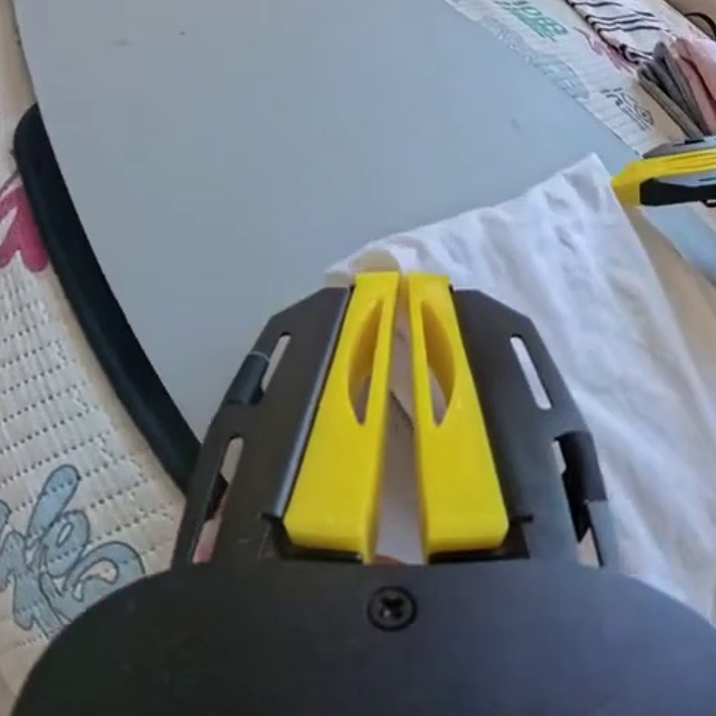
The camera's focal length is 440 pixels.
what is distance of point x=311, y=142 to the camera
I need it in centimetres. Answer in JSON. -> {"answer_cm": 29.2}
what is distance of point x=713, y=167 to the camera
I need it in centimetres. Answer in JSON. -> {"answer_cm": 23.3}
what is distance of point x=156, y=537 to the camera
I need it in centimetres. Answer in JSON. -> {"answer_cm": 19.5}
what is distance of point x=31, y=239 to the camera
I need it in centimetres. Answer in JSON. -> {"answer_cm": 23.5}
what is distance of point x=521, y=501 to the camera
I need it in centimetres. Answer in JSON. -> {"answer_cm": 6.8}
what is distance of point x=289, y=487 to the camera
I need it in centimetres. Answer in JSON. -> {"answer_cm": 7.4}
